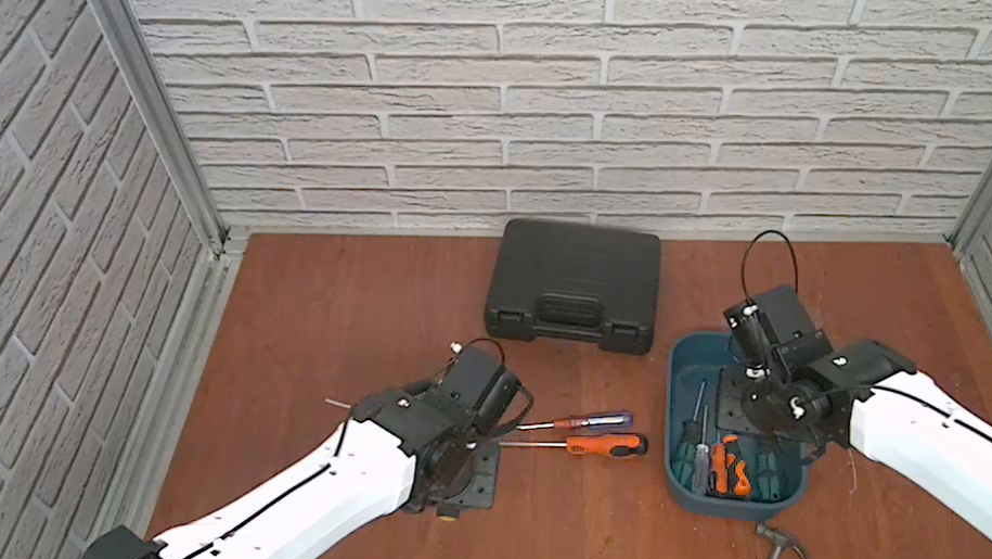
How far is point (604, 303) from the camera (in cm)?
107.3
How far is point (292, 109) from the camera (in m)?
1.096
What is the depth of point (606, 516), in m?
0.942
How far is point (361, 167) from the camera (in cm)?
117.4
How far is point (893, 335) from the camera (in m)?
1.126
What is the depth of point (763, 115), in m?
1.104
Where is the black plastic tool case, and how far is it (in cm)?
(533, 259), 116.4 cm
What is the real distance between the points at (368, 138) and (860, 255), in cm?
77.0
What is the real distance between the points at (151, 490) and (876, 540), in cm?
88.6
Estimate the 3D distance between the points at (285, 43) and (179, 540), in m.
0.749
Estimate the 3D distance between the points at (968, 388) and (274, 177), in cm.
103.6
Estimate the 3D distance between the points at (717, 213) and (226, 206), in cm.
77.5
